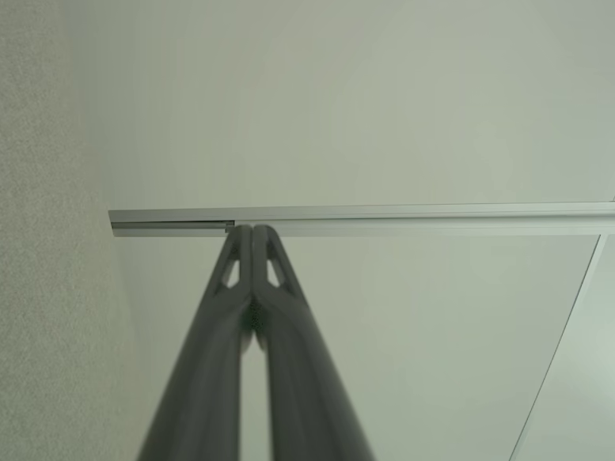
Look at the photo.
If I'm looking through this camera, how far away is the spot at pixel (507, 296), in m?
Somewhere near 0.950 m.

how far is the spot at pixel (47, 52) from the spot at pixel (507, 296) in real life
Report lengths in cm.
The distance is about 98.9 cm.

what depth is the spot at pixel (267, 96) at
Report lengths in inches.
Close to 25.8 in.

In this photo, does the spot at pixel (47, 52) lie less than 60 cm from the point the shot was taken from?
Yes.

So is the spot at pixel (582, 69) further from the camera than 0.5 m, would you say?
Yes.

